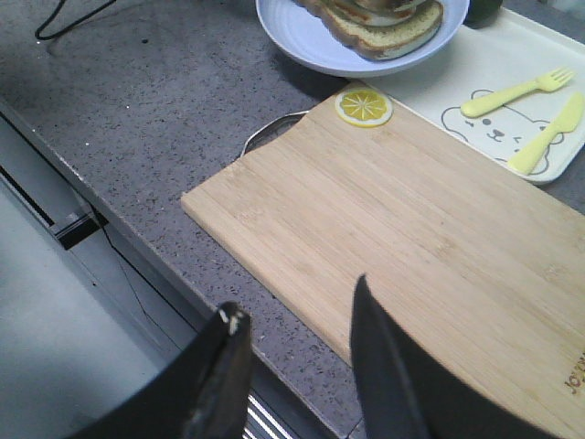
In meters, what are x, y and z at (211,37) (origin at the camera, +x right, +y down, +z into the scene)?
(-0.094, -0.205, 0.544)

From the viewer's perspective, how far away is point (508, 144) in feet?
1.502

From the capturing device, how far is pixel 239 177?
1.295 ft

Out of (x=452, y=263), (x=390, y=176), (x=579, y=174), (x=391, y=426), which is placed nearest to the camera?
(x=391, y=426)

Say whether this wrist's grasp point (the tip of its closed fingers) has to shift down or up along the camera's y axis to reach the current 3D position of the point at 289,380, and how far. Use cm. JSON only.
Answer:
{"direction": "down", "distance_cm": 8.6}

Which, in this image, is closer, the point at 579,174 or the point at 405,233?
the point at 405,233

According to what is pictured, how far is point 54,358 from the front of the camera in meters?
1.079

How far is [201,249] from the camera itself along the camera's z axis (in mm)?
368

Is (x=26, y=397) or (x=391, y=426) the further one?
(x=26, y=397)

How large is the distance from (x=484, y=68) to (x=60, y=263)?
113.1cm

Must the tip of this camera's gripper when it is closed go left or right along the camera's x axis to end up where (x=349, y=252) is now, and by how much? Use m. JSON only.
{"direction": "right", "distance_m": 0.044}

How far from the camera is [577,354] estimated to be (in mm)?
315

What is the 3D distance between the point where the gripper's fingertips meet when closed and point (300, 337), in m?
0.220

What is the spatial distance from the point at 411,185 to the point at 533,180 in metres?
0.116

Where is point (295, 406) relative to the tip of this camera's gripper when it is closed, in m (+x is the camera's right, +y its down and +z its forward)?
(0.001, 0.108, 0.204)

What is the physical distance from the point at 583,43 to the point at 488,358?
486 mm

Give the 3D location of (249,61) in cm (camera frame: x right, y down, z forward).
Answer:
(-4.7, -17.0, 52.1)

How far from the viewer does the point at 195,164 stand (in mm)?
422

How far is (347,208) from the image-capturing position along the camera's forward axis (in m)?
0.382

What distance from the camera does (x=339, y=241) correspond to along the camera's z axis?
361 mm

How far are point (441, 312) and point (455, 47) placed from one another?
1.209 feet

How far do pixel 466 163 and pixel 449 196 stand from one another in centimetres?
4.7

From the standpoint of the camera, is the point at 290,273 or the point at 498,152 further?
the point at 498,152

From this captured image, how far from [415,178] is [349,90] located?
12.7cm

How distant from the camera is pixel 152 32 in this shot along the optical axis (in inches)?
21.39

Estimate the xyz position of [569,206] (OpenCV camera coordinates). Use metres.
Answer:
(0.258, -0.002, 0.419)

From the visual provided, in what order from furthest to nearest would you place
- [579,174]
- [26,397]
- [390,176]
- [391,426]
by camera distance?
1. [26,397]
2. [579,174]
3. [390,176]
4. [391,426]
